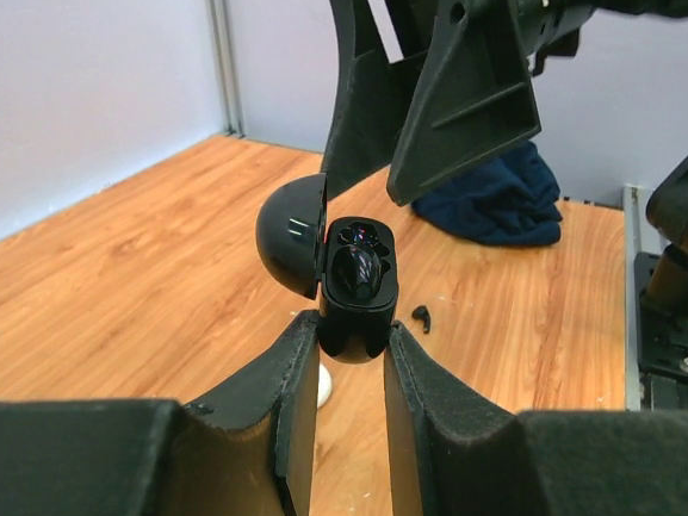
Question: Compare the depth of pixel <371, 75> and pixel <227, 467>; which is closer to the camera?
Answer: pixel <227, 467>

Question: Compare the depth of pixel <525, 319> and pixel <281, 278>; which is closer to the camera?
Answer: pixel <281, 278>

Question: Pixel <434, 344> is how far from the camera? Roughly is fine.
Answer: 43 cm

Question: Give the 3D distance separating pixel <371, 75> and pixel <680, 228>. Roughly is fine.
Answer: 31 cm

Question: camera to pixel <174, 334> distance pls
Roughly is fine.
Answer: 44 cm

